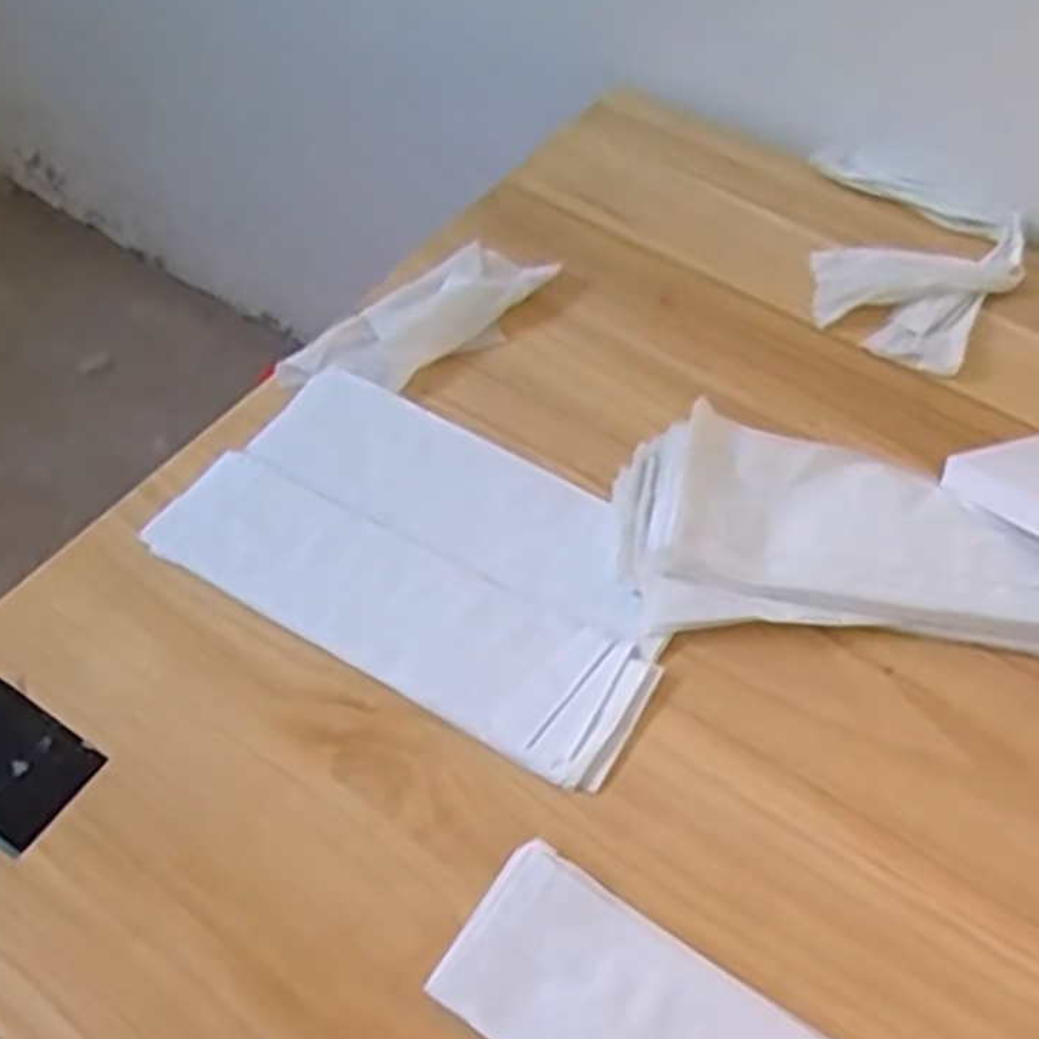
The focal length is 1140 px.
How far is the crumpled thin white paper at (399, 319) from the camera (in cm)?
70.9
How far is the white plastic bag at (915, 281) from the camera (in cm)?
76.7
